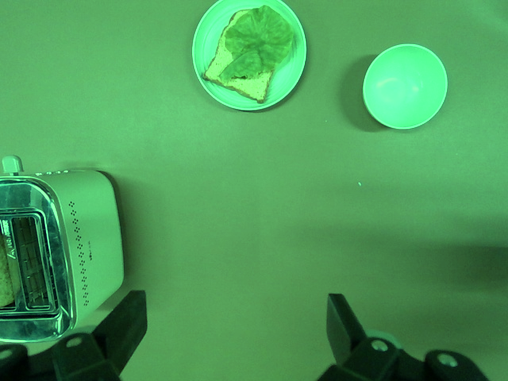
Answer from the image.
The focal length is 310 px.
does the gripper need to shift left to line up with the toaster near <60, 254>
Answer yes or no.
yes
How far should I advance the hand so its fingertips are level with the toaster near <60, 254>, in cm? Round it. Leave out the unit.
27
